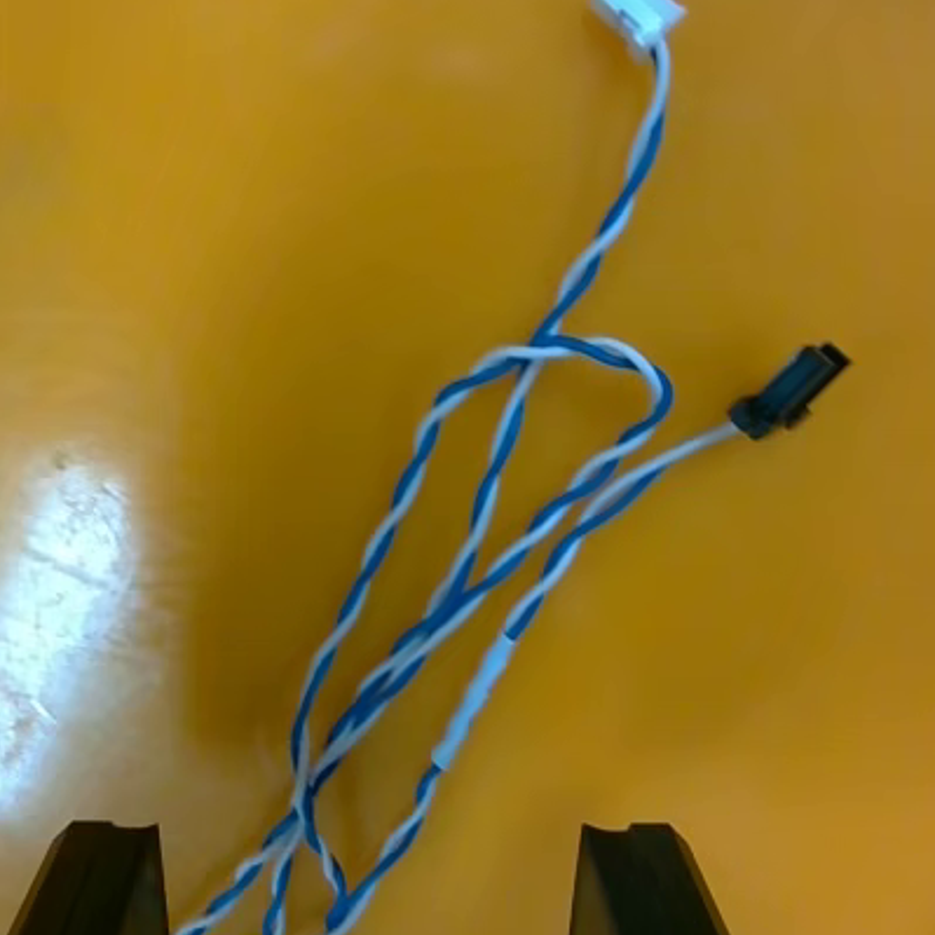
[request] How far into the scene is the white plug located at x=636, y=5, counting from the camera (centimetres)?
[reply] ~9.1 centimetres.
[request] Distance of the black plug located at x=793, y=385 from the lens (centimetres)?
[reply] ~9.5 centimetres.
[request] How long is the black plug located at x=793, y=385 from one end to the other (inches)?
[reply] ~0.5 inches.
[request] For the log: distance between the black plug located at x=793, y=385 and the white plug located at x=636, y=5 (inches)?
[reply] ~1.6 inches.
